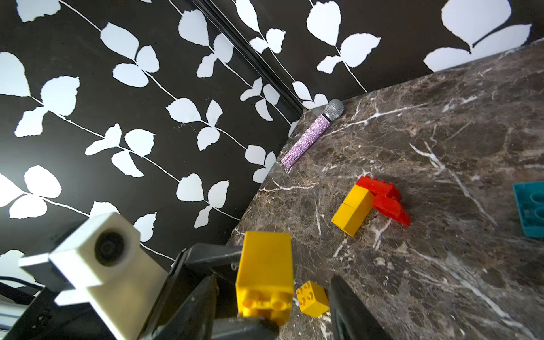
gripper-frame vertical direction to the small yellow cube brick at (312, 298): down
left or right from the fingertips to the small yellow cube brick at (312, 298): right
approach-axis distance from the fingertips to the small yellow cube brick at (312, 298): 0.12 m
